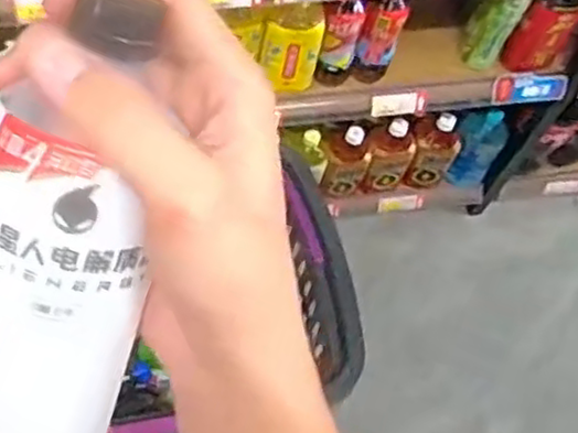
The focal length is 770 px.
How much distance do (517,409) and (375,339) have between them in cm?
33.8

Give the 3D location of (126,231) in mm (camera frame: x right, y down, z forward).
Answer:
(-52, 5, 238)

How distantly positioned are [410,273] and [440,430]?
0.329 metres

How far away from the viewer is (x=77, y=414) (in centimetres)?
27.8

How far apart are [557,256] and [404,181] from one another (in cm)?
50.5

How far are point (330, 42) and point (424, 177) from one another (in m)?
0.527

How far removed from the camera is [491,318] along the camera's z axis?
5.992 ft

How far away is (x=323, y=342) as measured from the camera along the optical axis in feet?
3.965

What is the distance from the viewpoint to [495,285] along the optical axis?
6.126ft

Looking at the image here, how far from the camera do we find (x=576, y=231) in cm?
194.8

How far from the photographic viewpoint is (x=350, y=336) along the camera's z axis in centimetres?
114.6

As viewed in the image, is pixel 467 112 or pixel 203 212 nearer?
pixel 203 212

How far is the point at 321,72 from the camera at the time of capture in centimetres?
124.9

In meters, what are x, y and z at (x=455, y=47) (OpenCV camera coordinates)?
(0.279, -0.294, 1.345)

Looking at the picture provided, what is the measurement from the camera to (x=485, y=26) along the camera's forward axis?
1.283 meters

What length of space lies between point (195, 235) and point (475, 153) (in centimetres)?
144.0

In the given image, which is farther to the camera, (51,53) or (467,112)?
(467,112)

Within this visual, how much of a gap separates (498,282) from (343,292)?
80.2 cm

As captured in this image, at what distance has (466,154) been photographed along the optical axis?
1595mm

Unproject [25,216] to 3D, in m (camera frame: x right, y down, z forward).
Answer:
(-0.081, 0.000, 0.228)
